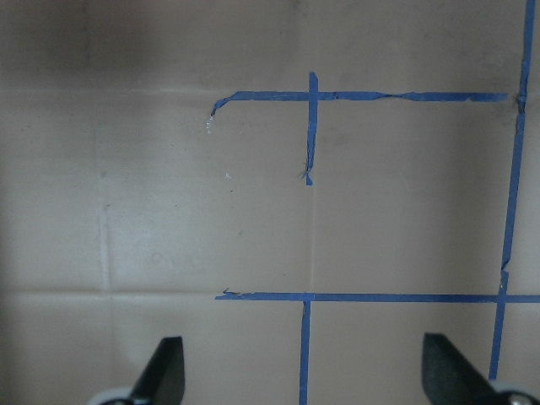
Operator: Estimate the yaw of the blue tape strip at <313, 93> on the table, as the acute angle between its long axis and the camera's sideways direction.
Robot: 88°
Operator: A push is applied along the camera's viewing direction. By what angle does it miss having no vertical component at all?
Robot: 81°
